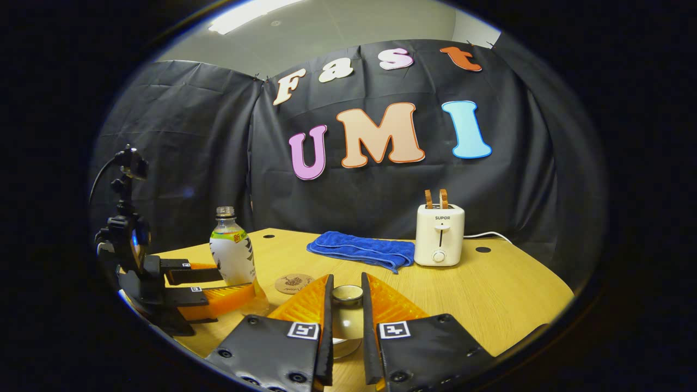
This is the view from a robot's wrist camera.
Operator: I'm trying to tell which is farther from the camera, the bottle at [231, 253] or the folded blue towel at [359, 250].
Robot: the folded blue towel
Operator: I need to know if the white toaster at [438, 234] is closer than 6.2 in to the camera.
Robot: no
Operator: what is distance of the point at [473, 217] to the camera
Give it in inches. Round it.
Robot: 22 in
